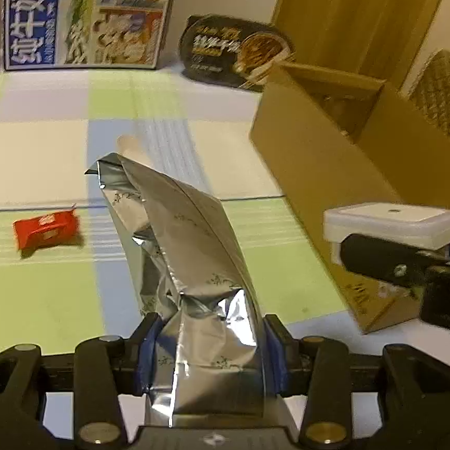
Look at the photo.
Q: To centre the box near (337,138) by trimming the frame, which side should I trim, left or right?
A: Left.
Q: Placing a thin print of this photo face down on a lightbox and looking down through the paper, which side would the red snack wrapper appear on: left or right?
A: Right.
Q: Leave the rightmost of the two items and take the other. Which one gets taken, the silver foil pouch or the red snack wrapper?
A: The red snack wrapper.
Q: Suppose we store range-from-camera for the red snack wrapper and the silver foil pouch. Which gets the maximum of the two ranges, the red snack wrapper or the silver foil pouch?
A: The red snack wrapper.
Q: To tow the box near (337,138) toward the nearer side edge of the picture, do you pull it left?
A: No.
